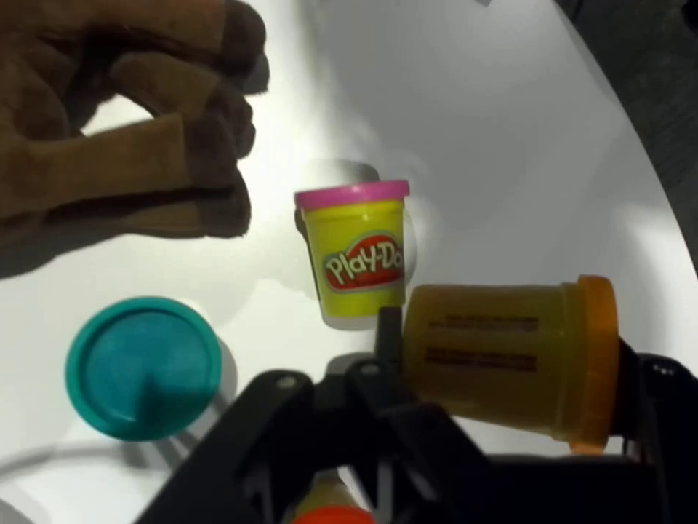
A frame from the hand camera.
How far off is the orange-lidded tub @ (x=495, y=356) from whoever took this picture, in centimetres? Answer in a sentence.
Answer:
From where the picture was taken, the orange-lidded tub @ (x=495, y=356) is about 13.6 centimetres away.
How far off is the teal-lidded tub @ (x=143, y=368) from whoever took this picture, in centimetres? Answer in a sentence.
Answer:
From where the picture was taken, the teal-lidded tub @ (x=143, y=368) is about 19.8 centimetres away.
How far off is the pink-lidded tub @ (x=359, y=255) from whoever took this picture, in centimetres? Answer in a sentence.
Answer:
From where the picture was taken, the pink-lidded tub @ (x=359, y=255) is about 21.8 centimetres away.
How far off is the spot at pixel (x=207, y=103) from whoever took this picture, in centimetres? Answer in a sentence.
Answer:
From where the picture was taken, the spot at pixel (x=207, y=103) is about 22.9 centimetres away.
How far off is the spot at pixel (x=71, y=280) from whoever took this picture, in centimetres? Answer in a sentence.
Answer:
From where the picture was taken, the spot at pixel (x=71, y=280) is about 24.0 centimetres away.
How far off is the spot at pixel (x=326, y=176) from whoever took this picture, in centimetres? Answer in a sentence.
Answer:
From where the picture was taken, the spot at pixel (x=326, y=176) is about 25.8 centimetres away.
